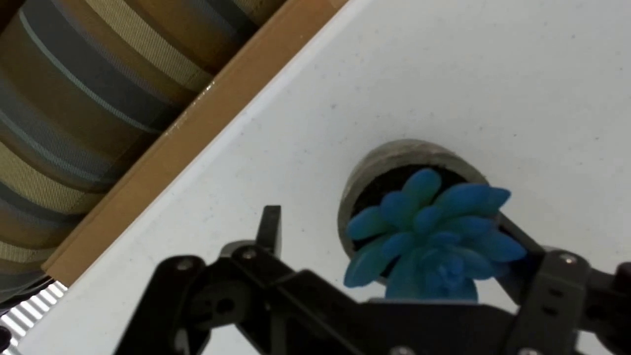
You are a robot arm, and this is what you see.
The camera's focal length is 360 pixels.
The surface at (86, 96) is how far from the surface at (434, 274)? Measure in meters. approximately 0.238 m
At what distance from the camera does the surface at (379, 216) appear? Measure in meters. approximately 0.135 m
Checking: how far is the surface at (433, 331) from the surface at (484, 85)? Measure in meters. approximately 0.133 m
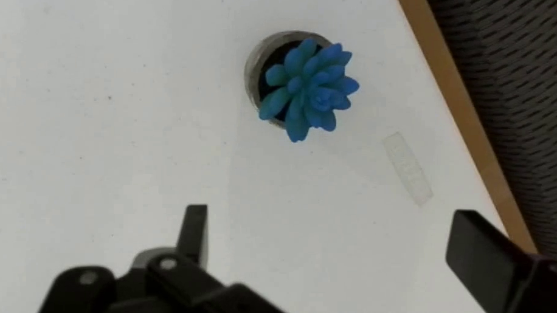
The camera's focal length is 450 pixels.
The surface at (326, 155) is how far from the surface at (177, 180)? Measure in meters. approximately 0.120 m
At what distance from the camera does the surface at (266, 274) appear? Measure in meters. approximately 0.388 m
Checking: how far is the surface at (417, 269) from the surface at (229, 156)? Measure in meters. approximately 0.216 m
